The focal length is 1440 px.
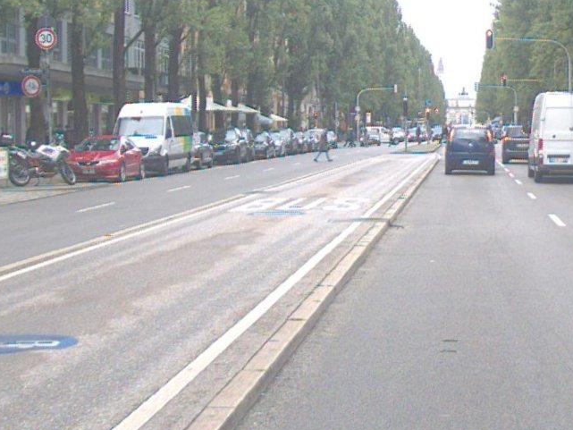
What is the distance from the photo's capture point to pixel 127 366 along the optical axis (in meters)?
8.87

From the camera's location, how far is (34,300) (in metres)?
12.5

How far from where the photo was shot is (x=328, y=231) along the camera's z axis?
20.2 metres

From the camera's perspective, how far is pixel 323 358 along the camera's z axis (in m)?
9.78

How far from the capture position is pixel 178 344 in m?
9.89

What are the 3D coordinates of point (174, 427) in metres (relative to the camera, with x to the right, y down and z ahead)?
(-0.53, 0.97, 7.18)

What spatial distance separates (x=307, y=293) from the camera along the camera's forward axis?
41.6ft

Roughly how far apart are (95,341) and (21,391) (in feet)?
6.04

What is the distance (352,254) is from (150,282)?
3238 millimetres

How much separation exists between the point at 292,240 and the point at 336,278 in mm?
4553

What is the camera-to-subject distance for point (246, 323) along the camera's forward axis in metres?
10.8

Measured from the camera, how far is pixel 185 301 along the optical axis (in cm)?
1227

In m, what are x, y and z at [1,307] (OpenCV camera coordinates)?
(-2.30, 0.72, 12.35)

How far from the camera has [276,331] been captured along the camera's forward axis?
410 inches

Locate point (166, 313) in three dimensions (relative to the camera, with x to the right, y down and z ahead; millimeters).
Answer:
(-916, 722, 11572)

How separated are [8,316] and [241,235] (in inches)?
304

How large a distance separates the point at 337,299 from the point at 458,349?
2.91 m
